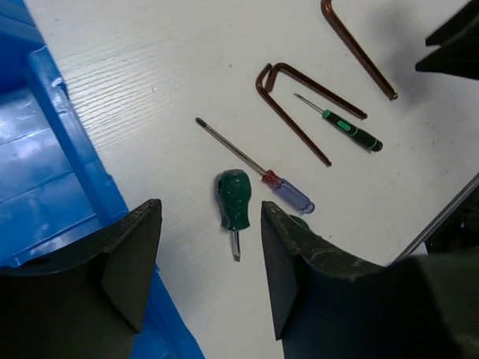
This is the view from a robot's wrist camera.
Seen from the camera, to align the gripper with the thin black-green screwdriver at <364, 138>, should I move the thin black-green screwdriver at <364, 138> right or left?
left
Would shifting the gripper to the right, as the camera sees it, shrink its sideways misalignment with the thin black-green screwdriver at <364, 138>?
yes
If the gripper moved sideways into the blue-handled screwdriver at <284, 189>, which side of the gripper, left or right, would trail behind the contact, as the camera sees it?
left
